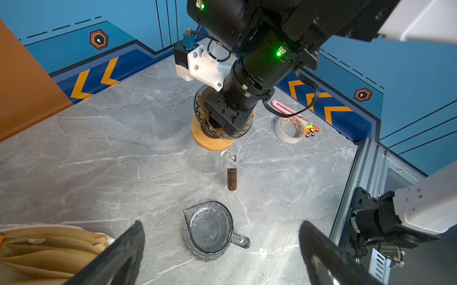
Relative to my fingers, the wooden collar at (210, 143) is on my left.
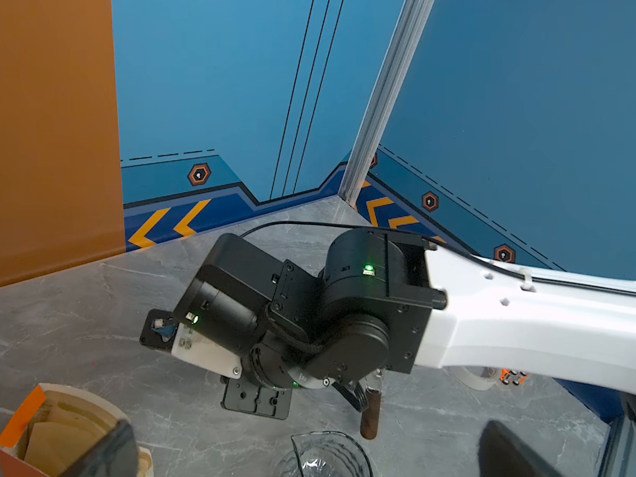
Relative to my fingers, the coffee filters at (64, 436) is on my left.
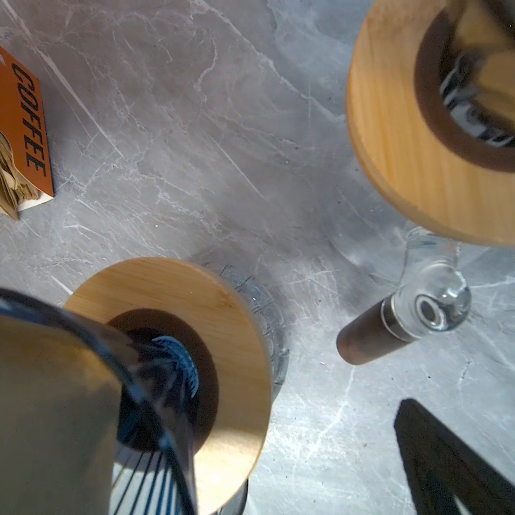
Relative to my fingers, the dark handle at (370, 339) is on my right.
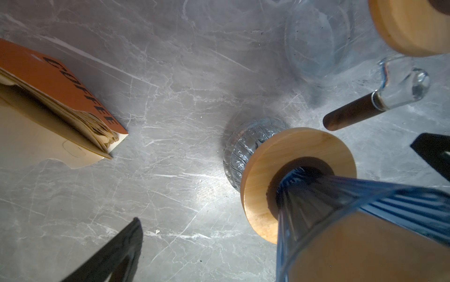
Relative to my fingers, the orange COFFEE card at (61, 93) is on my left.
